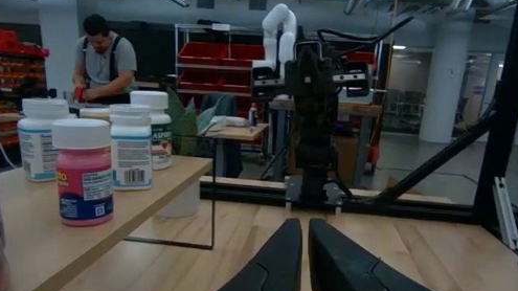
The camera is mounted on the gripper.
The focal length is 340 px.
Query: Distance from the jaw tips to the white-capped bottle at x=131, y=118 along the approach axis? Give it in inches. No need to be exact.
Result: It's 9 inches.
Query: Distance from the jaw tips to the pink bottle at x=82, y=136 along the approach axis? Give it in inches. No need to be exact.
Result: It's 6 inches.
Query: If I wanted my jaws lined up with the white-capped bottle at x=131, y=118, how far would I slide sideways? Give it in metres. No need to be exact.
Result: Approximately 0.15 metres left.
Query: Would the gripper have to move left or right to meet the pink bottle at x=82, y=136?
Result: Should be left.
